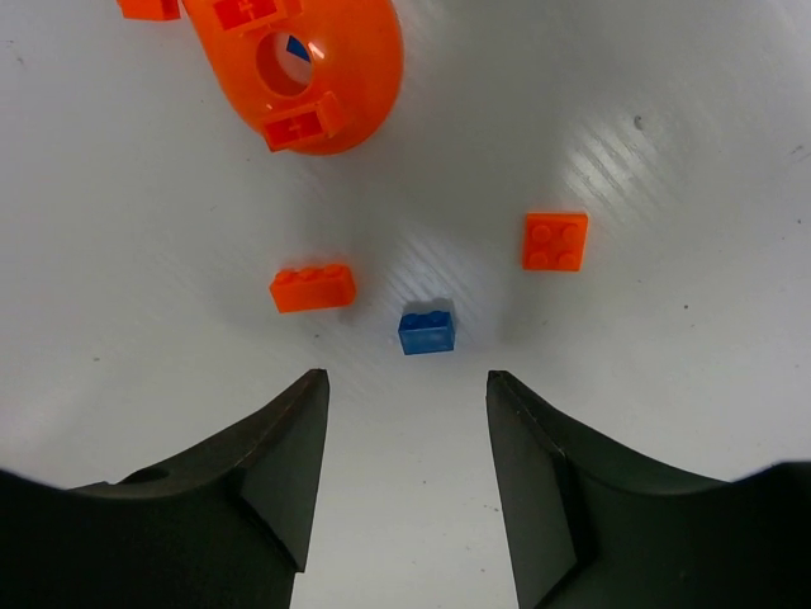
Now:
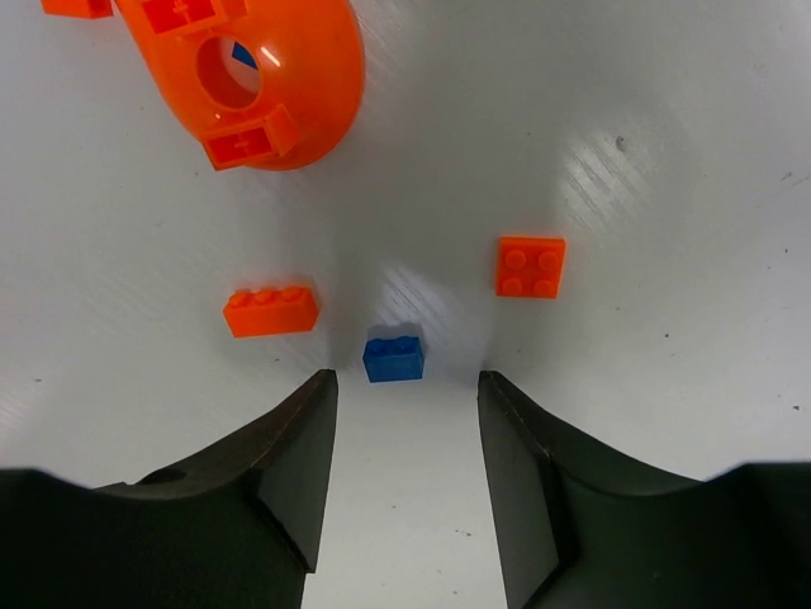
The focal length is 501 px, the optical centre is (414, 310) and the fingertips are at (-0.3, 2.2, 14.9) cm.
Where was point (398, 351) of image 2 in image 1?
[431, 324]
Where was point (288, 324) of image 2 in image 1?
[329, 300]
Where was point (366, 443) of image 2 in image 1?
[399, 414]
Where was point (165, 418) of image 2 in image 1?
[211, 395]
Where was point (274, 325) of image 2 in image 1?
[316, 301]
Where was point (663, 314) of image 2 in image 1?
[682, 286]
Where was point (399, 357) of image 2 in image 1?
[432, 330]
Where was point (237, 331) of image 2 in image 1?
[282, 307]
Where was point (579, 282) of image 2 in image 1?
[601, 255]
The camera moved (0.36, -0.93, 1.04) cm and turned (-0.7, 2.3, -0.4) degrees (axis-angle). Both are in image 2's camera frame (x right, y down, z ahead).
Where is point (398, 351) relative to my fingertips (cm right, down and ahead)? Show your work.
Match in image 1: (431, 324)
Lens distortion: small
Corrected for the turn = (431, 324) rotated by (0.7, -2.3, 0.4) degrees = (411, 318)
Parallax in y = 318 - 351 = -33 px
Pixels from centre = 318 - 310 = 8 px
Depth = (focal length × move down - pixels from centre × move ahead) / parallax = (501 × (-0.93) - 8 × 1.04) / (-33) = (-465.93 - 8.32) / (-33) = -474.25 / (-33) = 14.4 cm
Right of the camera = (x - centre x) × depth / focal length = (398 - 414) × 14.4 / 501 = -0.5 cm
Down from the camera = (y - centre y) × depth / focal length = (351 - 310) × 14.4 / 501 = 1.2 cm
From the fingertips = (right, down, depth) - fingertips = (-0.5, 1.2, 14.4) - (-0.3, 2.2, 14.9) = (-0.2, -1.0, -0.5) cm
Between the fingers? maybe
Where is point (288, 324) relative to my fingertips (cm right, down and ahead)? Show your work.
Match in image 1: (329, 300)
Lens distortion: small
Corrected for the turn = (329, 300) rotated by (0.7, -2.3, 0.4) degrees = (308, 293)
Parallax in y = 293 - 324 = -31 px
Pixels from centre = 293 - 310 = -17 px
Depth = (focal length × move down - pixels from centre × move ahead) / parallax = (501 × (-0.93) - (-17) × 1.04) / (-31) = (-465.93 - (-17.68)) / (-31) = -448.25 / (-31) = 14.5 cm
Right of the camera = (x - centre x) × depth / focal length = (288 - 414) × 14.5 / 501 = -3.6 cm
Down from the camera = (y - centre y) × depth / focal length = (324 - 310) × 14.5 / 501 = 0.4 cm
From the fingertips = (right, down, depth) - fingertips = (-3.6, 0.4, 14.5) - (-0.3, 2.2, 14.9) = (-3.3, -1.8, -0.4) cm
Between the fingers? maybe
